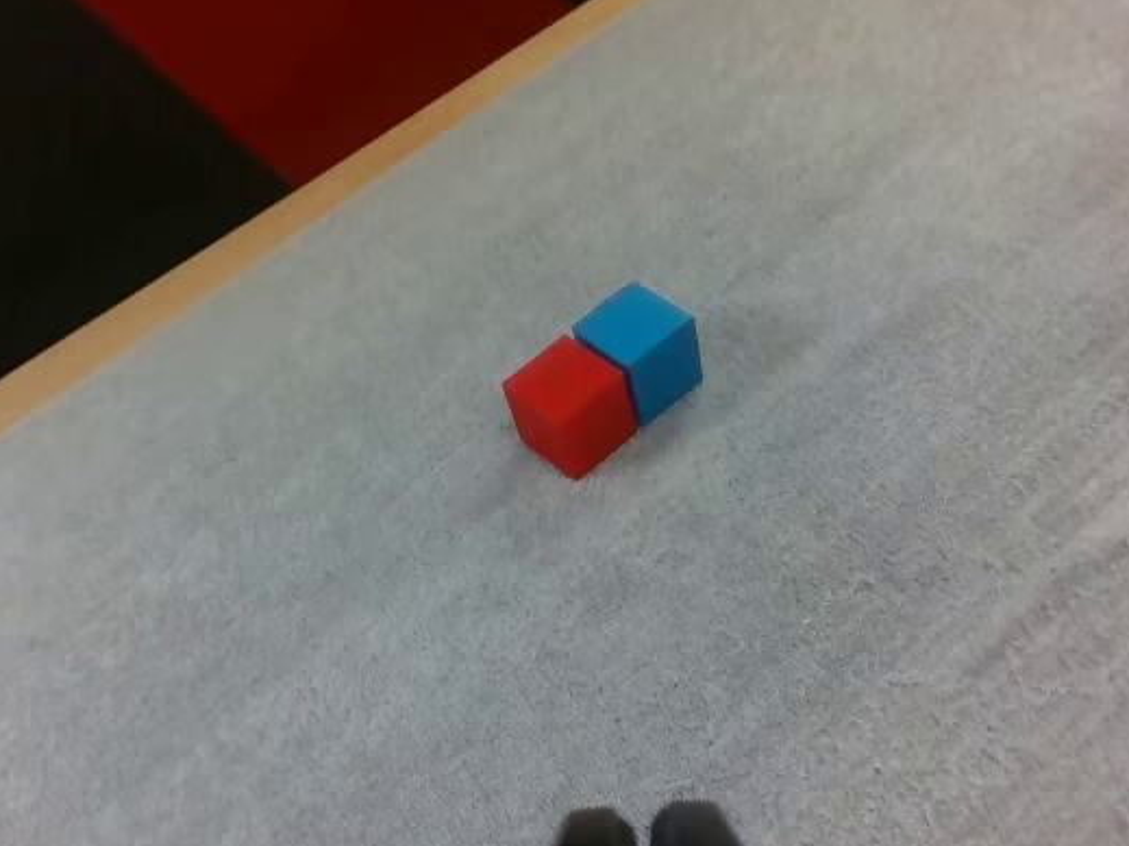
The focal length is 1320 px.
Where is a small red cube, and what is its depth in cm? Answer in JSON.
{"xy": [568, 396], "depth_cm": 54.9}
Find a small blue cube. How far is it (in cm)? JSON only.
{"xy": [642, 331], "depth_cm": 56.4}
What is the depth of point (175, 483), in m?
0.616
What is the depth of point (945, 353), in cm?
57.9
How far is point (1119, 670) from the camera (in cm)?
46.9
